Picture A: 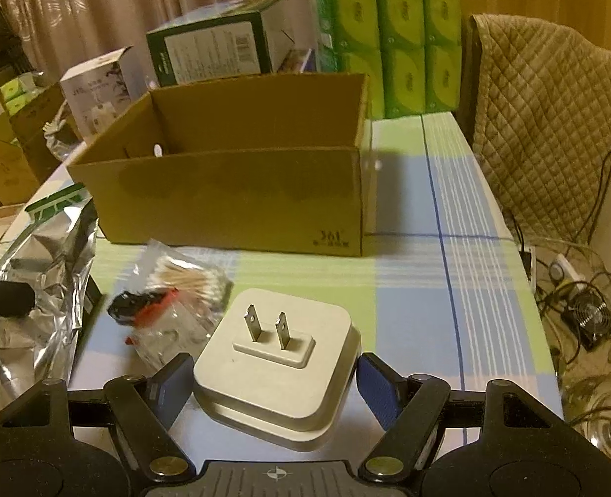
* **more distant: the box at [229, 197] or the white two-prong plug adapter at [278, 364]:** the box
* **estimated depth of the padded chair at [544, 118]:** 63.1 cm
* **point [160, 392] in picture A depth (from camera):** 9.7 cm
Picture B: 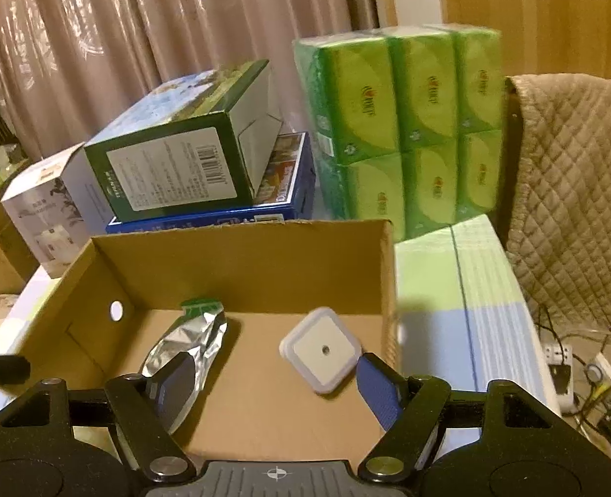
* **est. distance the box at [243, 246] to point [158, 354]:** 14.1 cm
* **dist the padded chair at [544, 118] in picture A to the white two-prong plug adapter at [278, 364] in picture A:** 79.5 cm
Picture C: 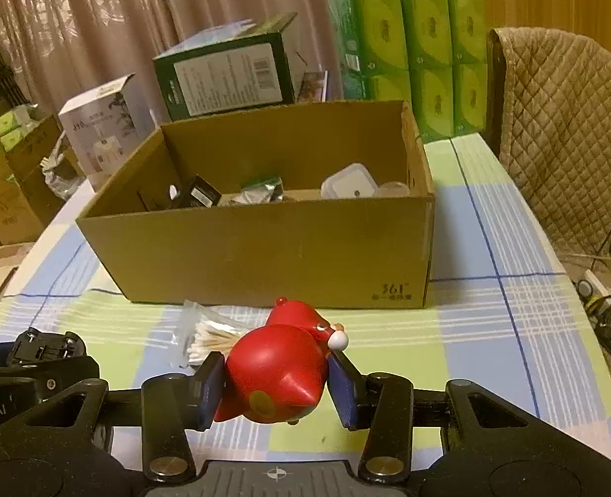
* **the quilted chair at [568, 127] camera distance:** 59.3 cm
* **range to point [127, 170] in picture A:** 34.8 cm
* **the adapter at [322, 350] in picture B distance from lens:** 33.1 cm
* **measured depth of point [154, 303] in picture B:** 44.2 cm
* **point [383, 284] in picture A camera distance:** 35.9 cm
